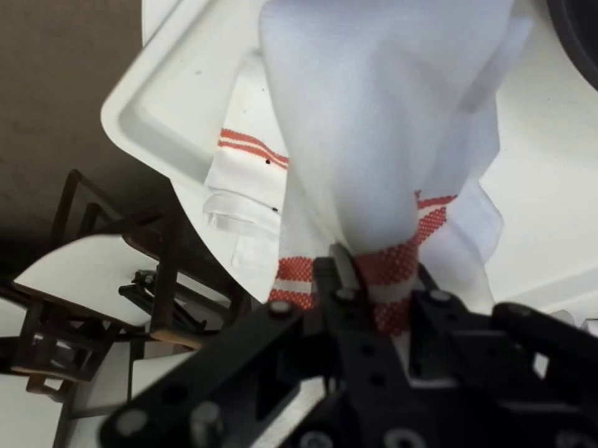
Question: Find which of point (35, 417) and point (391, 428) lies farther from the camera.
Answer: point (35, 417)

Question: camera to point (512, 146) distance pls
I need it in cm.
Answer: 36.0

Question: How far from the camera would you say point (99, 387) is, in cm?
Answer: 208.6

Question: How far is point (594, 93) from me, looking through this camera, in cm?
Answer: 32.1

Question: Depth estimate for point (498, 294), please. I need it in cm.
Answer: 52.8

